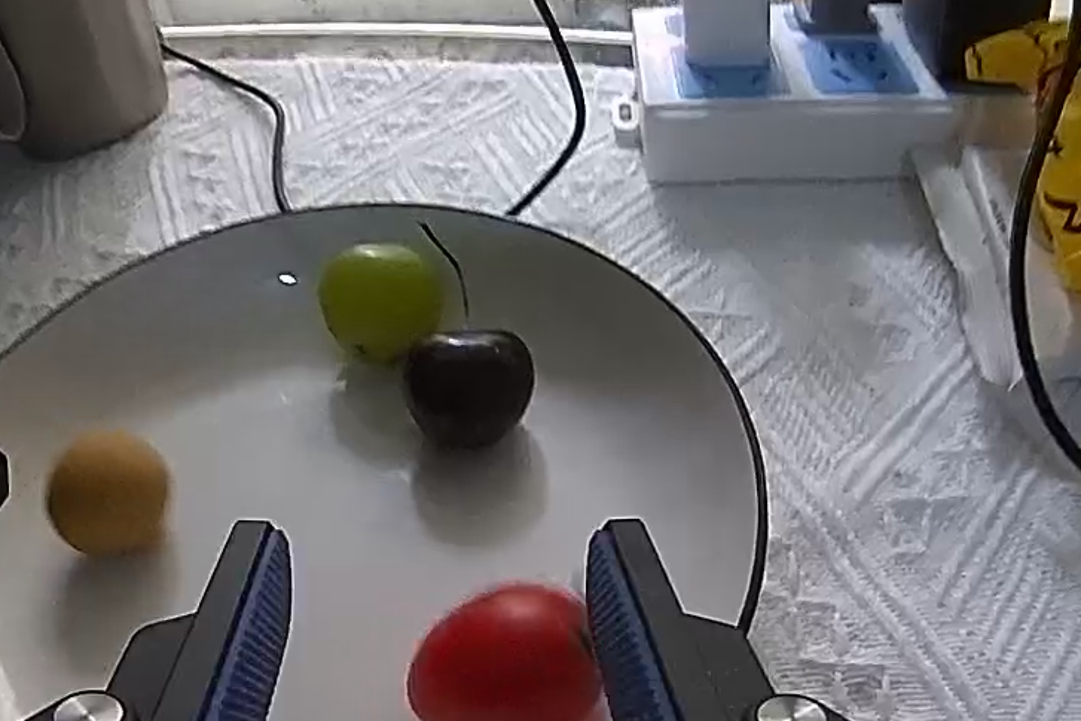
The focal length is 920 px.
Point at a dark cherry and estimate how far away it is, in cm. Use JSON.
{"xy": [469, 384], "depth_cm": 18.7}
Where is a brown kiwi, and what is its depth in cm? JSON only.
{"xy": [106, 492], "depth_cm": 17.8}
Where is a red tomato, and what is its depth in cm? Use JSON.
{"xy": [501, 665], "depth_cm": 13.1}
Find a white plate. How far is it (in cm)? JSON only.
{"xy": [150, 372], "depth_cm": 22.1}
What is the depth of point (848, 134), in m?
0.25
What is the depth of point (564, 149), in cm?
28.5
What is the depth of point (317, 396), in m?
0.22
